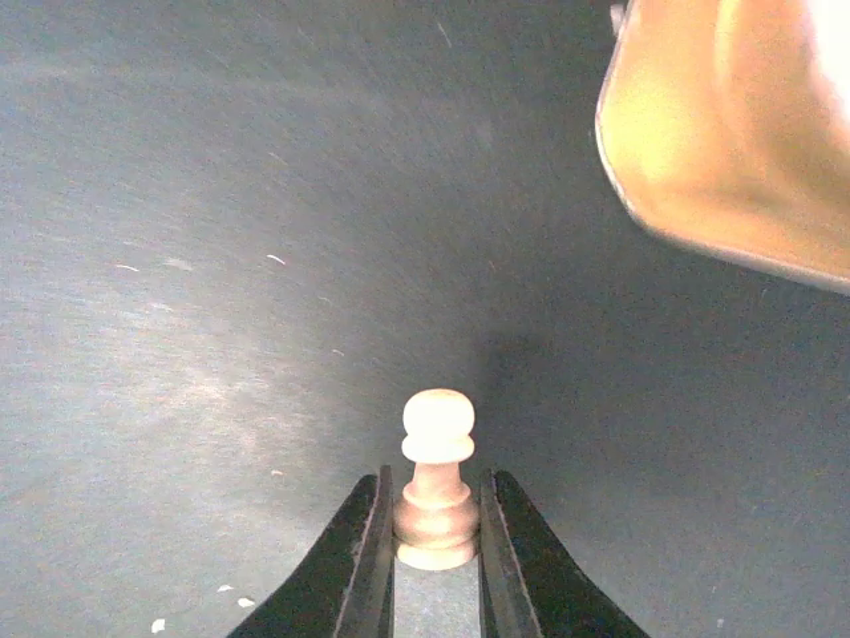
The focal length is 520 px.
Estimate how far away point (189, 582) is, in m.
0.118
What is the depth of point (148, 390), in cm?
11.1
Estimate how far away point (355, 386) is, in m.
0.108
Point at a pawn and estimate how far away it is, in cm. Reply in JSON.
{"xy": [434, 517], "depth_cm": 8.5}
